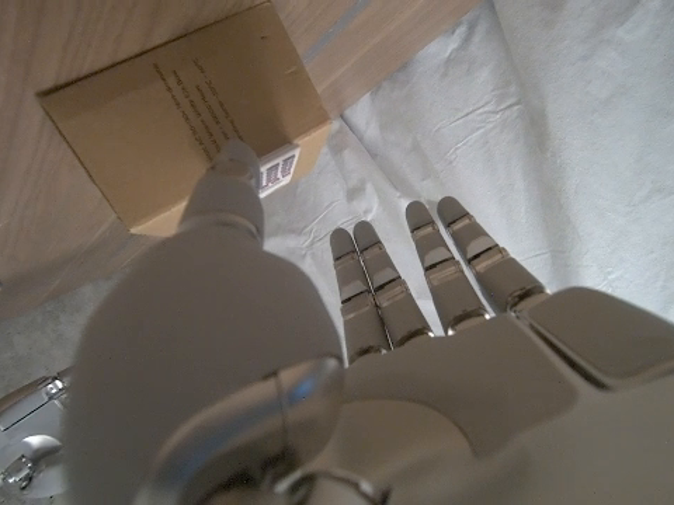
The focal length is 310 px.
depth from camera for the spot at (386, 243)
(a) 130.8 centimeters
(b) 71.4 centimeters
(b) 71.4 centimeters
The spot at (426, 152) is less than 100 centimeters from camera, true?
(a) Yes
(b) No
(a) Yes
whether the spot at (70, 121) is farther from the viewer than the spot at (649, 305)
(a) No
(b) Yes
(a) No
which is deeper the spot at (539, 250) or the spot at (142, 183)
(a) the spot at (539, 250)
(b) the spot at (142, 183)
(a) the spot at (539, 250)
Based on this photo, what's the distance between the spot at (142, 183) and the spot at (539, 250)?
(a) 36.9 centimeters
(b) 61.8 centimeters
(b) 61.8 centimeters
